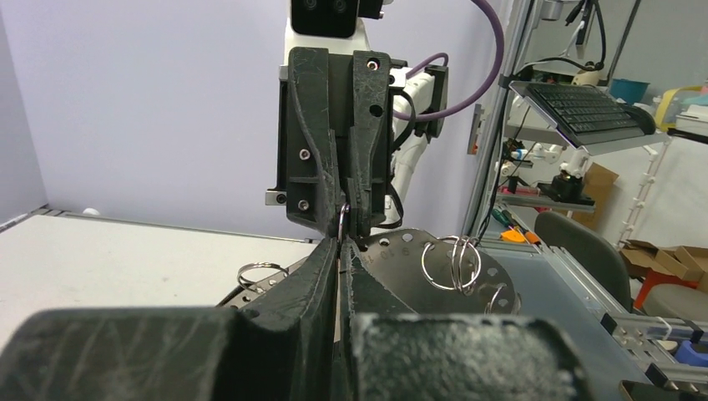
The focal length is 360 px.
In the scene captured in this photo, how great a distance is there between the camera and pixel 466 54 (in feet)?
2.465

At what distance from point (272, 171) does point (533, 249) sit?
0.698 meters

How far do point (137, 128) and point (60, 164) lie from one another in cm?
22.7

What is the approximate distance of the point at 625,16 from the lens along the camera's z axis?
2.678 meters

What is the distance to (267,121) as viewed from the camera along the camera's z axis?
2.609 feet

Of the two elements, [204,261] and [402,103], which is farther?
[204,261]

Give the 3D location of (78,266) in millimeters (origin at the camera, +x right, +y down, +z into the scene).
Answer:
(-512, 116, 668)

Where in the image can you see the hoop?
(455, 271)

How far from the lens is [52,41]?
2.434 feet

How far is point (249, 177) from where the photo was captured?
84.8cm

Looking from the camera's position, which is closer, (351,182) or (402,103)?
(351,182)

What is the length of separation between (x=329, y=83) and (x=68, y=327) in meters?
0.195

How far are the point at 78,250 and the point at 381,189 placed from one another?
0.772 meters

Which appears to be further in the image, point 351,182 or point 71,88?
point 71,88

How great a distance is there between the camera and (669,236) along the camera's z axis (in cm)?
213.6

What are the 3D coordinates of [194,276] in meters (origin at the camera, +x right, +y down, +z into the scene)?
(-0.299, 0.135, 0.683)

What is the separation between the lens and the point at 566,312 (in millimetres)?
710

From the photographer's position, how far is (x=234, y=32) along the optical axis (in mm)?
724
